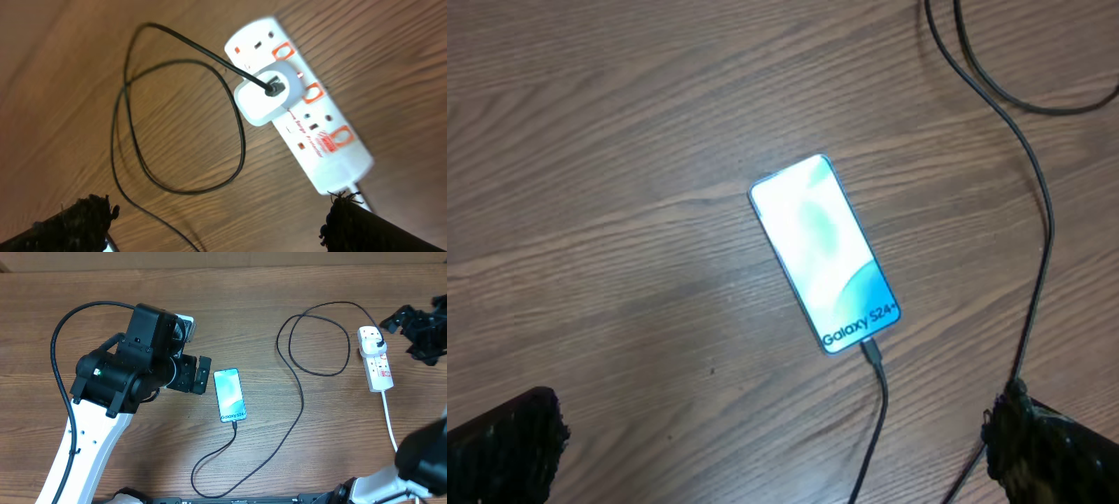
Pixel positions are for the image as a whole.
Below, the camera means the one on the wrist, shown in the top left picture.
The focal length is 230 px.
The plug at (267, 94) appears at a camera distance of 20.2 centimetres.
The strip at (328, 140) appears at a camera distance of 23.7 centimetres.
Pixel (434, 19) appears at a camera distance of 21.2 centimetres.
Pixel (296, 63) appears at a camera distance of 24.4 centimetres.
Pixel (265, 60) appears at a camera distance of 25.2 centimetres.
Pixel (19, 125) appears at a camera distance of 49.7 centimetres.
